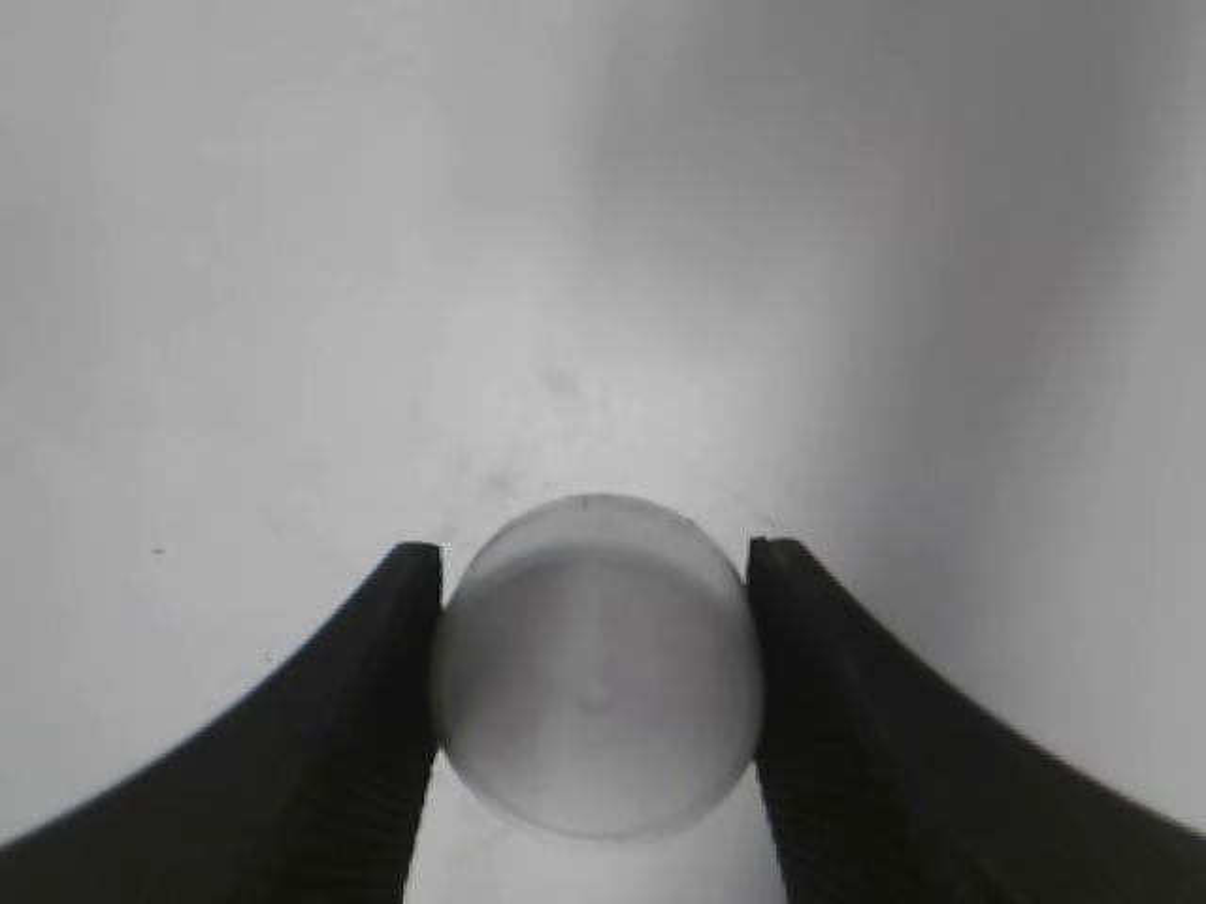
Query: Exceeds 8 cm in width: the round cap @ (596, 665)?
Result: no
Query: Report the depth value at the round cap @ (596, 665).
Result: 10.6 cm
